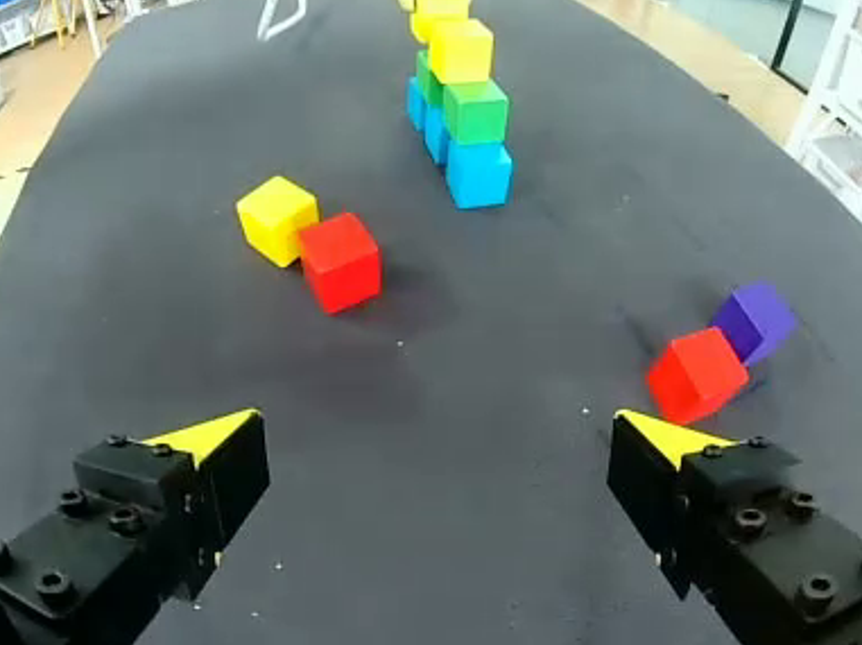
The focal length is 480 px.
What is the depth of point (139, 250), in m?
0.23
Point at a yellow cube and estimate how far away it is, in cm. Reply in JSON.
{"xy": [458, 41], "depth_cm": 24.9}
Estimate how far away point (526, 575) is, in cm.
13.9
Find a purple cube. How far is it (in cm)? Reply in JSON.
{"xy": [754, 317], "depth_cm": 19.6}
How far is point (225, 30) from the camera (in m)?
0.48
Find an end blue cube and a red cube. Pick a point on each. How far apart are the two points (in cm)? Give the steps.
End blue cube: pixel (478, 170), depth ≈ 26.5 cm
Red cube: pixel (338, 250), depth ≈ 20.7 cm
Difference across the image ≈ 7.8 cm
Depth difference = 26.5 − 20.7 = 5.8 cm
Total distance = √(difference across the image² + depth difference²) = √(7.8² + 5.8²) = 9.7 cm
